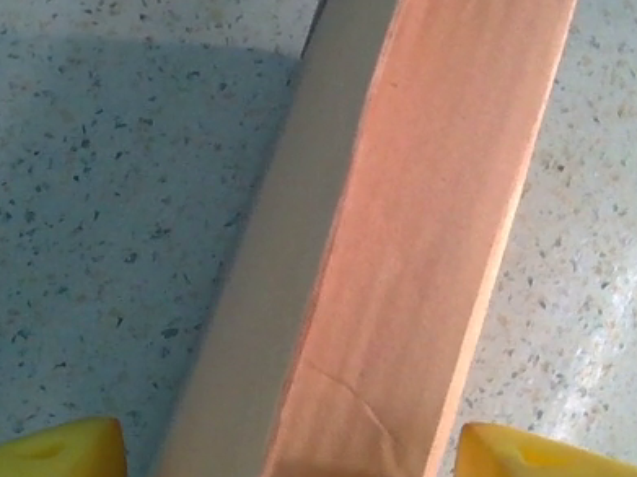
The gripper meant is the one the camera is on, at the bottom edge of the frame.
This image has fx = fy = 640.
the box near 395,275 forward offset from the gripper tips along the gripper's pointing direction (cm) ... 1.2
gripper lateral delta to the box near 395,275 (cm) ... right by 1.5
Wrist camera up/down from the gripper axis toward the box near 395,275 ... up
